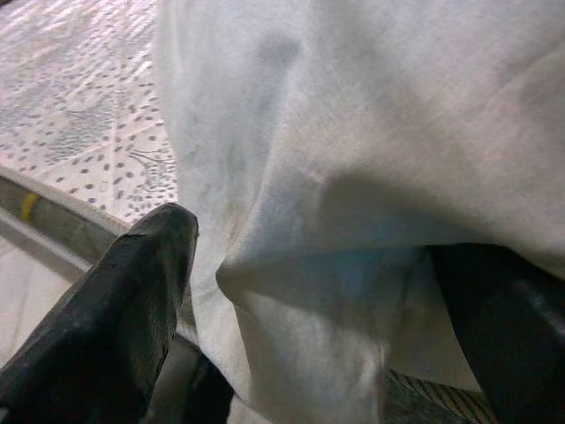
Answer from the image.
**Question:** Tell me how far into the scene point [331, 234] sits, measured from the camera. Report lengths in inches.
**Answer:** The estimated depth of point [331, 234] from the camera is 2.9 inches.

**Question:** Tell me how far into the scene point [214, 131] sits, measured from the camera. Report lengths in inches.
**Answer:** The estimated depth of point [214, 131] from the camera is 4.2 inches.

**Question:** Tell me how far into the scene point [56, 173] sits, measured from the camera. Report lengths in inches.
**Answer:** The estimated depth of point [56, 173] from the camera is 12.8 inches.

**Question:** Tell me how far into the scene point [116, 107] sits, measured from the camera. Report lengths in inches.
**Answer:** The estimated depth of point [116, 107] from the camera is 14.3 inches.

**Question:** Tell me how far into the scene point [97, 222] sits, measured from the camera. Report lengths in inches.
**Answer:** The estimated depth of point [97, 222] from the camera is 10.8 inches.

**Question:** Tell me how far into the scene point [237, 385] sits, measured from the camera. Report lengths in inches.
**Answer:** The estimated depth of point [237, 385] from the camera is 4.1 inches.

